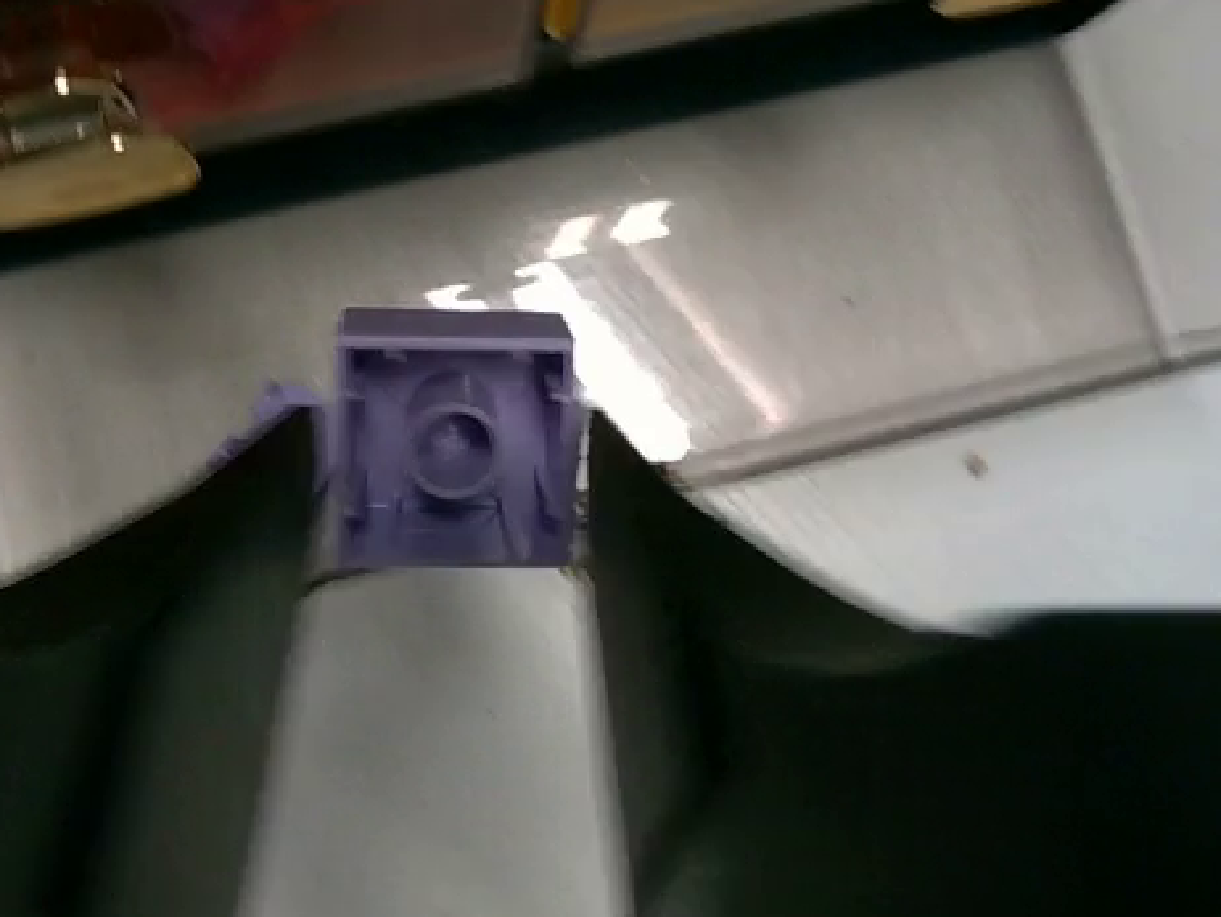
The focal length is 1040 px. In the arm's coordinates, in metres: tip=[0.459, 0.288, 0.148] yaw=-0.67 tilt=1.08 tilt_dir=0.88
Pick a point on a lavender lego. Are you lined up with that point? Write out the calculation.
Lavender lego: at (453, 440)
Spot straight below the gripper: (448, 432)
Offset right in the image ≈ 0.001 m
Offset up in the image ≈ -0.002 m
Image right, in the arm's axes = (cos(yaw), sin(yaw)) = (cos(-0.67), sin(-0.67)) = (0.784, -0.621)
Image up, in the arm's axes = (-sin(yaw), cos(yaw)) = (0.621, 0.784)
Move = offset right · image right + offset up · image up = 0.001 · (0.784, -0.621) + (-0.002) · (0.621, 0.784) = (0.000, -0.002) m
Goal = tip + move = (0.459, 0.288) + (0.000, -0.002) = (0.459, 0.286) m
Length of the move = √(0.000² + (-0.002)²) = 0.002 m
Lined up (within 0.02 m)? 0.002 < 0.02, so yes
